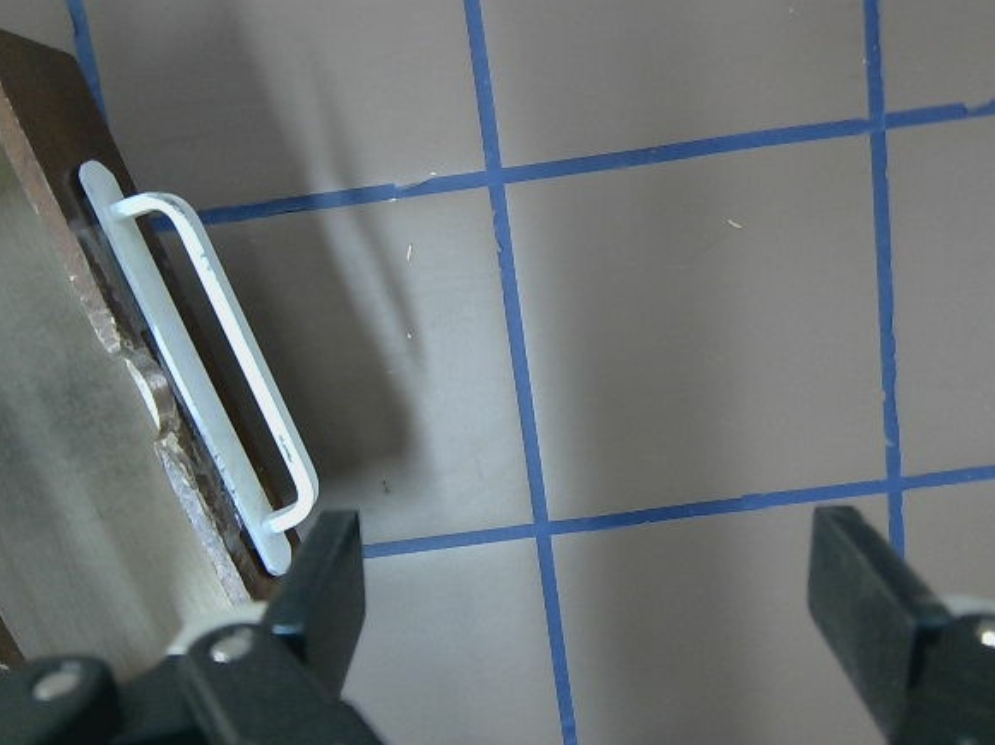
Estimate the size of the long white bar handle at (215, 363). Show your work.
Physical span ≈ 16.3 cm
Opposite edges: (137, 195), (291, 526)
Span in the image = sqrt((291 - 137)^2 + (526 - 195)^2) = 365 px
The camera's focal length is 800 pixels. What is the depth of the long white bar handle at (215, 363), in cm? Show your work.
Distance = focal length * physical span / span in the image = 800 * 16.3 / 365 = 35.7 cm
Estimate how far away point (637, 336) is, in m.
0.515
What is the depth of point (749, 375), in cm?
51.9
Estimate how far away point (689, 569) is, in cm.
54.6
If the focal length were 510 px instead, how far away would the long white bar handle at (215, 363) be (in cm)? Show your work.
Distance = focal length * physical span / span in the image = 510 * 16.3 / 365 = 22.8 cm
